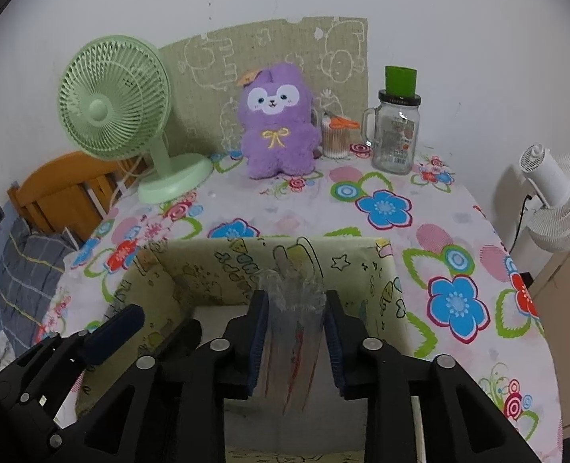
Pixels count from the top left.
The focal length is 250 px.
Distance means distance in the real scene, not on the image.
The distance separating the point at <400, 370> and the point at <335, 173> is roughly 39 cm.
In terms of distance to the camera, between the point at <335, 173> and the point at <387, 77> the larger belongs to the point at <335, 173>.
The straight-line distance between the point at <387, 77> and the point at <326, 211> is 24 cm.
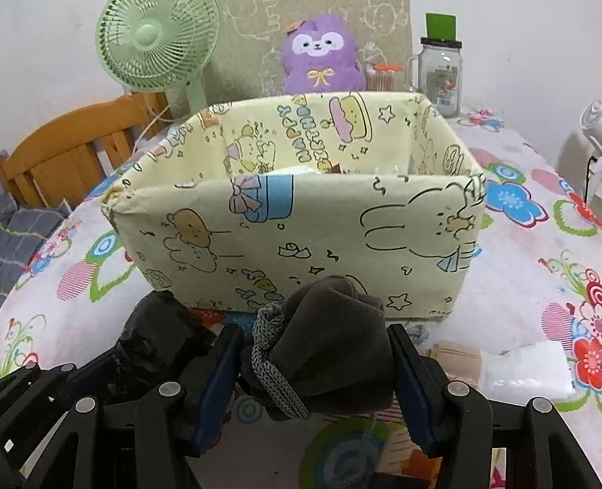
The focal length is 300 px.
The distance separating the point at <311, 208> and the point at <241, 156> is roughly 18 cm.
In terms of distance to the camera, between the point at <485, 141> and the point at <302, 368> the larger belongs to the point at <485, 141>.
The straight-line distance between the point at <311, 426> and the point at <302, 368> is 7 cm.
